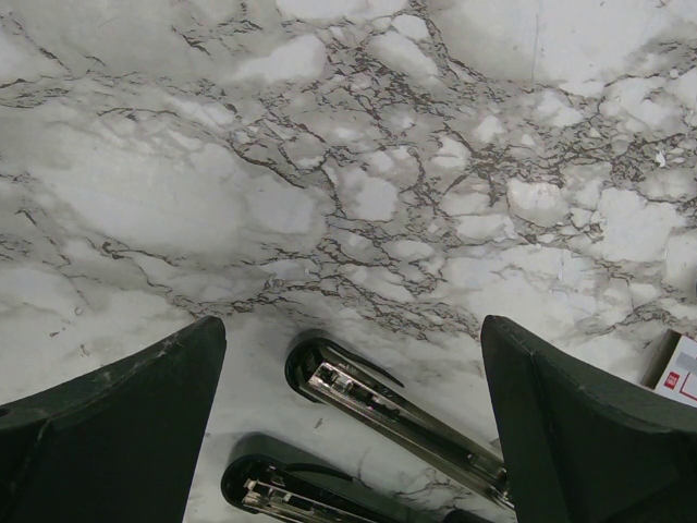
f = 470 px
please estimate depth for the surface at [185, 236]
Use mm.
214 millimetres.
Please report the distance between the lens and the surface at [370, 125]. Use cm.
Looks like 22.2 centimetres.
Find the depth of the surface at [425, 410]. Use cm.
Looks like 22.8 centimetres.
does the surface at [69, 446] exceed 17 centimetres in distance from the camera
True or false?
false
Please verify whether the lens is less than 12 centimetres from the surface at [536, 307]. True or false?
false
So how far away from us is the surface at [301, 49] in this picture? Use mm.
It's roughly 210 millimetres from the lens.
